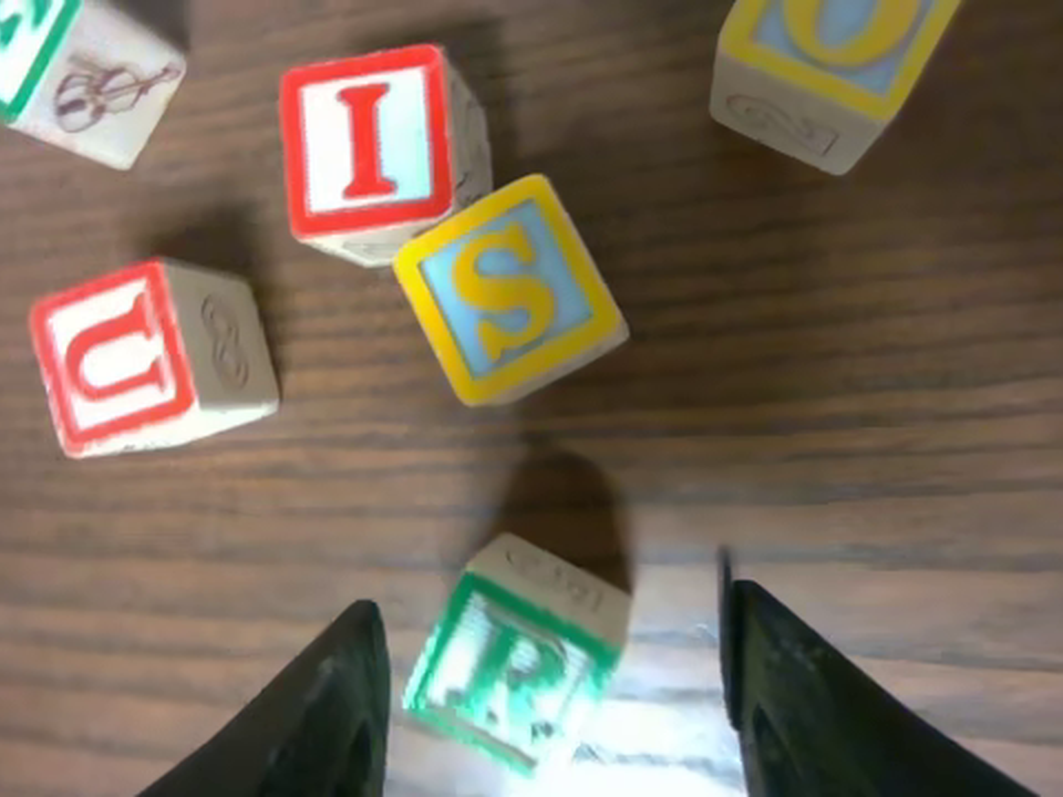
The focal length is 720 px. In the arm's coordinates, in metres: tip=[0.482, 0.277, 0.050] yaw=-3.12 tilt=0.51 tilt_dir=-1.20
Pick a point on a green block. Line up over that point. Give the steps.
Green block: pixel (517, 663)
Where the gripper would land: (567, 608)
Offset right in the picture ≈ -0.008 m
Offset up in the picture ≈ -0.009 m
Picture right, in the arm's axes = (cos(yaw), sin(yaw)) = (cos(-3.12), sin(-3.12)) = (-1.000, -0.022)
Picture up, in the arm's axes = (-sin(yaw), cos(yaw)) = (0.022, -1.000)
Move = offset right * picture right + offset up * picture up = -0.008 * (-1.000, -0.022) + (-0.009) * (0.022, -1.000) = (0.008, 0.009) m
Goal = tip + move = (0.482, 0.277) + (0.008, 0.009) = (0.490, 0.286) m
Length of the move = sqrt(0.008^2 + 0.009^2) = 0.012 m
Lined up before the move (within 0.02 m)? 0.012 < 0.02, so yes
